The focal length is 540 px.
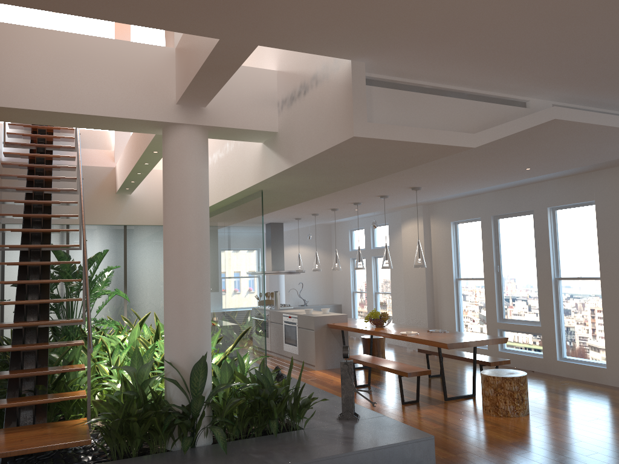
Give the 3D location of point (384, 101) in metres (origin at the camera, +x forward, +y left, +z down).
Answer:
(3.27, -0.46, -0.80)

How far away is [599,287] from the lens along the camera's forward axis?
6.90 meters

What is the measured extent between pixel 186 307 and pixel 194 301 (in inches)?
2.5

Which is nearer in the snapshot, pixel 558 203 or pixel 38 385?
pixel 38 385

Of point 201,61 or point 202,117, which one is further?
point 202,117

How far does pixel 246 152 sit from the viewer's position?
4.71m

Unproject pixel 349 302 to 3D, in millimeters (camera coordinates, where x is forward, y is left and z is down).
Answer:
(12675, -936, 1679)

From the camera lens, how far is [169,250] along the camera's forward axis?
146 inches

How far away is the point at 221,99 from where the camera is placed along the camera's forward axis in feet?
12.7

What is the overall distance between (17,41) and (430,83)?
8.55ft

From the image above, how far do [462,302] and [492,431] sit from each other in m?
4.44

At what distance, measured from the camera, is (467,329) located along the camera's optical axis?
9.12 meters

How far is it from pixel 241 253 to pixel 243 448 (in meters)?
2.17

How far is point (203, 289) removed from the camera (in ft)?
12.3

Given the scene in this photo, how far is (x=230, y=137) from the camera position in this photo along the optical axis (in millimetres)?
4153

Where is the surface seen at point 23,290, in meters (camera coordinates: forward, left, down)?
(4.69, 2.50, 0.51)

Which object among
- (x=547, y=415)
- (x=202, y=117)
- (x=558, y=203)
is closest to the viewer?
(x=202, y=117)

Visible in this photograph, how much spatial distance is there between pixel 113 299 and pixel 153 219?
1.26 m

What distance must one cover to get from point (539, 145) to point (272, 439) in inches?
126

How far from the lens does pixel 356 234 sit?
41.1 ft

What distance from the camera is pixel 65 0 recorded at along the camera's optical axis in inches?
90.5

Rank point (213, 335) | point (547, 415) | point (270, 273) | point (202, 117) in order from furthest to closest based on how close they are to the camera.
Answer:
1. point (270, 273)
2. point (213, 335)
3. point (547, 415)
4. point (202, 117)

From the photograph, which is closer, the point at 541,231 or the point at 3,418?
the point at 3,418
